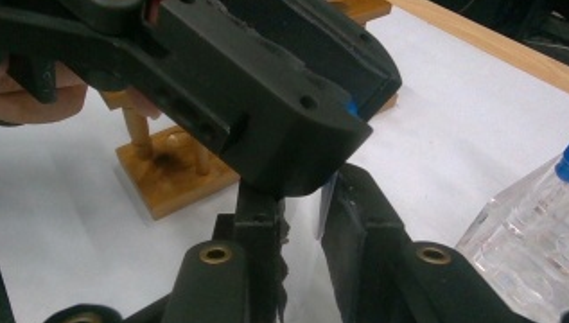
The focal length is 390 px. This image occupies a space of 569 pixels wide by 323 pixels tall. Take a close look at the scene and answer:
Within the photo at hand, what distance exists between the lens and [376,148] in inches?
13.06

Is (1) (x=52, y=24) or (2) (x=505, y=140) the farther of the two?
(2) (x=505, y=140)

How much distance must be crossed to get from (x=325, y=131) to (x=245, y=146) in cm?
1.8

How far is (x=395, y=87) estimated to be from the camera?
0.265ft

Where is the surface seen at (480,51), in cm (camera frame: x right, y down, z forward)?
(22.1, -12.5, 45.6)

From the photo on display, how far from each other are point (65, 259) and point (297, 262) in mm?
210

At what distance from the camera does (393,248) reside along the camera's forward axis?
7.4 centimetres

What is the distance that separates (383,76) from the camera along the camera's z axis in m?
0.078

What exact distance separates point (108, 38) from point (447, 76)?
1.336ft

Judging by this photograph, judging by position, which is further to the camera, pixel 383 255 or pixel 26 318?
pixel 26 318

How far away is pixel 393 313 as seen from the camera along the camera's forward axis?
7.5cm

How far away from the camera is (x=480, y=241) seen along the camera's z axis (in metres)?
0.216

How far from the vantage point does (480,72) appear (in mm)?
424

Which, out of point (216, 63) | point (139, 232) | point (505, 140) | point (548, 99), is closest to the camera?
point (216, 63)

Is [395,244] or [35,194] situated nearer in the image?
[395,244]

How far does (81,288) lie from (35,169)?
11.6 cm

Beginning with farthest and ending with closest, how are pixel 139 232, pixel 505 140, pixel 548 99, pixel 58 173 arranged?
pixel 548 99
pixel 505 140
pixel 58 173
pixel 139 232

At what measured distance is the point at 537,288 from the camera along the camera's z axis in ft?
0.665

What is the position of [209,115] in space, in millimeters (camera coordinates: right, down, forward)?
(-13, -8, 69)

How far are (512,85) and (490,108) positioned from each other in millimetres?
56

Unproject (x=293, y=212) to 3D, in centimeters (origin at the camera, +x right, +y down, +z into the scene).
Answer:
(0.2, 1.1, 8.6)

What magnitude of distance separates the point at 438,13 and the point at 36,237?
55.7cm

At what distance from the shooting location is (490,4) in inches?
56.26
